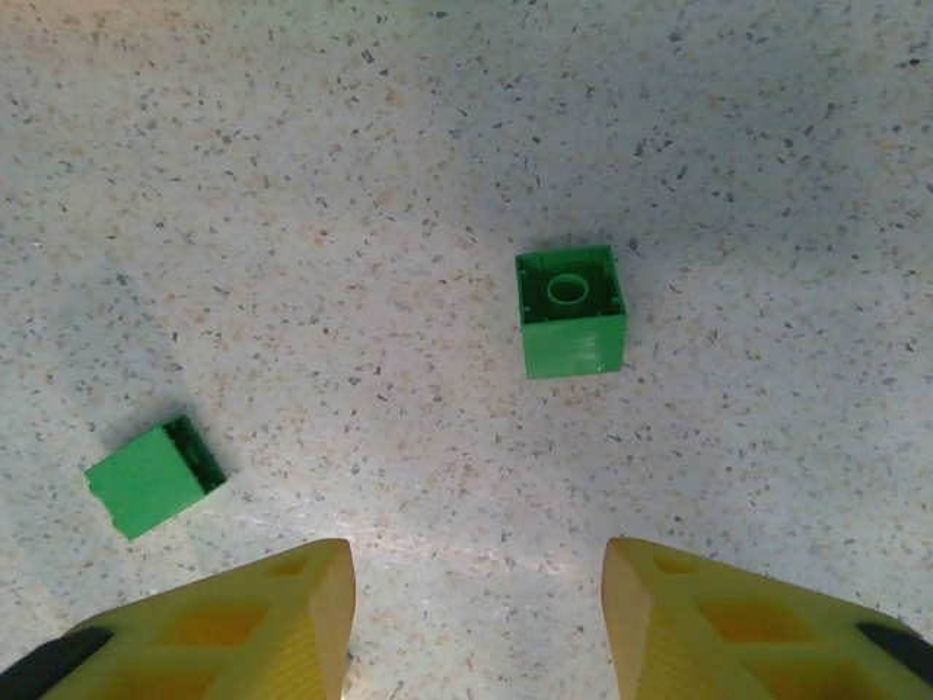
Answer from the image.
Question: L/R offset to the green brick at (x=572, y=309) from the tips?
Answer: 1.2 inches to the right

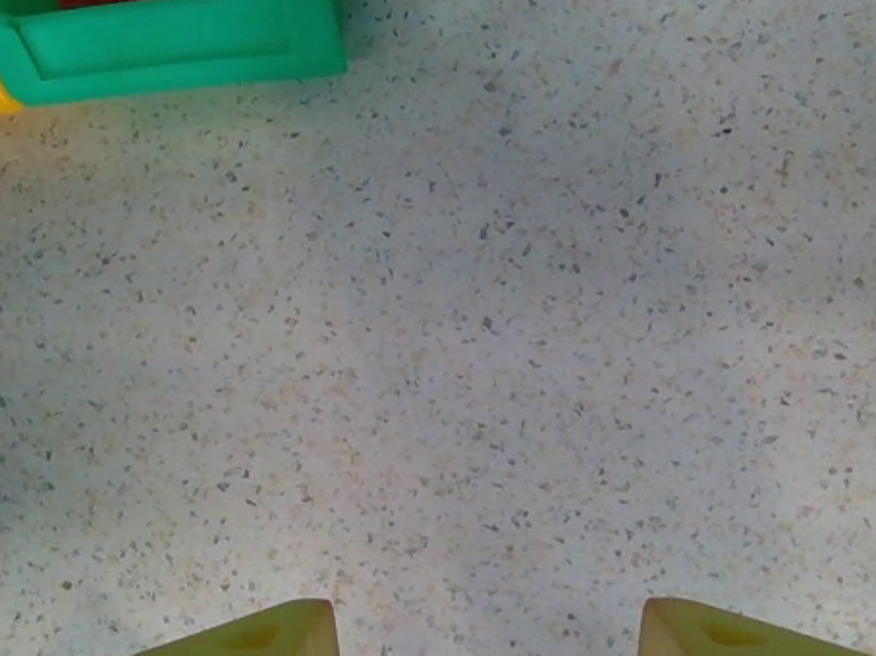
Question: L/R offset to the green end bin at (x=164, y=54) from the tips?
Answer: 4.1 inches to the left

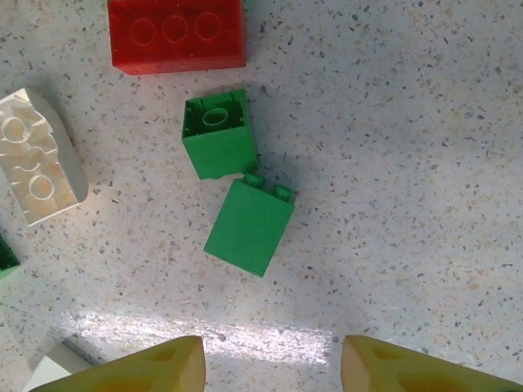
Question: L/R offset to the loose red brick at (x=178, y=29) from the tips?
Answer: 1.8 inches to the left

